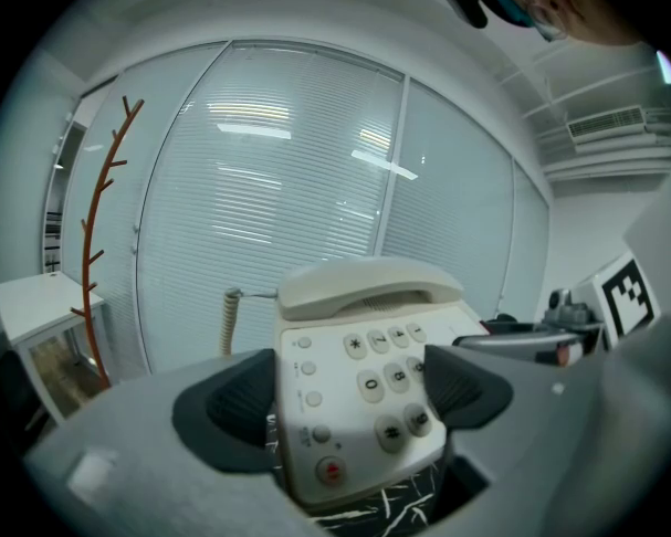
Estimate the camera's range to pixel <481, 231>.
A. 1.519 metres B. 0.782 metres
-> B
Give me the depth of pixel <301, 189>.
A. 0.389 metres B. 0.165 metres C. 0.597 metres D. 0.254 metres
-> C
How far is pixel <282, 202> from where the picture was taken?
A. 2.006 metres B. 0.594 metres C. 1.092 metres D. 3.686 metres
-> B
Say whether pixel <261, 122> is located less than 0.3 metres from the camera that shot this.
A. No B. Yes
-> A
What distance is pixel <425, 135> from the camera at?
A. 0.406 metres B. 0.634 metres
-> B
